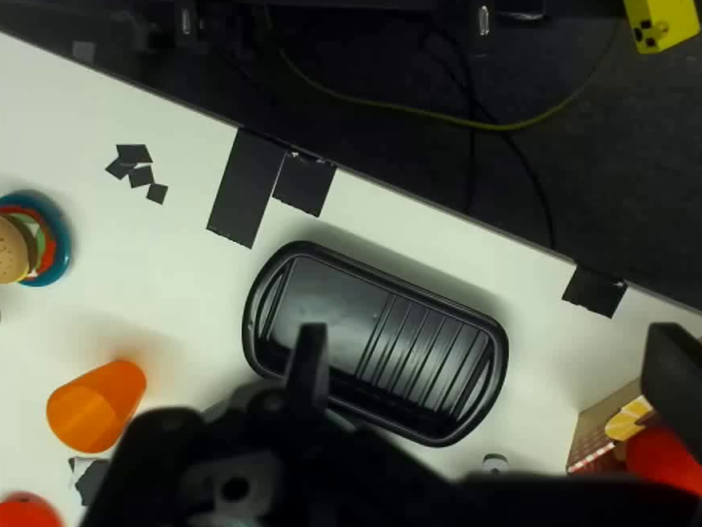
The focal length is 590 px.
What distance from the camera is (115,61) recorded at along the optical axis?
1.220 metres

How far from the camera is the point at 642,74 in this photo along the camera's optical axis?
46.30 inches

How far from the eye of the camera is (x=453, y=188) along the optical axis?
131.1 cm

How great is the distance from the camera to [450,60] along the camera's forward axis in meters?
1.234

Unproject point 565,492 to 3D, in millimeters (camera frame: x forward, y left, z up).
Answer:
(92, -34, -36)

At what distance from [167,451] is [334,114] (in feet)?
4.170

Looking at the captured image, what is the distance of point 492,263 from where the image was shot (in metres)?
0.547

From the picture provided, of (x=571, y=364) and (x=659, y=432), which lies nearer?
(x=659, y=432)

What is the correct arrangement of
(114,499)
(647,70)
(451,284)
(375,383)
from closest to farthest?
(114,499) < (451,284) < (375,383) < (647,70)

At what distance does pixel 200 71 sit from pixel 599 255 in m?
0.988

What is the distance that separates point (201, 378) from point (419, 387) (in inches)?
9.38

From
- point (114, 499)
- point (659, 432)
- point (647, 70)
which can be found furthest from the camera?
point (647, 70)

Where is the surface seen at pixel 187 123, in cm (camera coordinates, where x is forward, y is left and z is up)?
(56.1, 15.4, 13.2)

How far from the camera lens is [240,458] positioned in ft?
0.370

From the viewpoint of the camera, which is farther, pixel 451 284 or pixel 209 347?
pixel 209 347

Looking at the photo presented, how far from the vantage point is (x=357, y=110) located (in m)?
1.305

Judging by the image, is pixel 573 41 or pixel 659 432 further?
pixel 573 41

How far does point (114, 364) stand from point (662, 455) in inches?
21.20

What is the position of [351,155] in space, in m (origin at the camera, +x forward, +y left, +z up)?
(1.337, -0.001, 0.245)

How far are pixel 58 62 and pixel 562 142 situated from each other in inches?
39.13

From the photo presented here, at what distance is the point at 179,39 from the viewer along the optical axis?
45.6 centimetres

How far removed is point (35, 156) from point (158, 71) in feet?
2.682

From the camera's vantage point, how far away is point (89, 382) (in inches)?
23.52
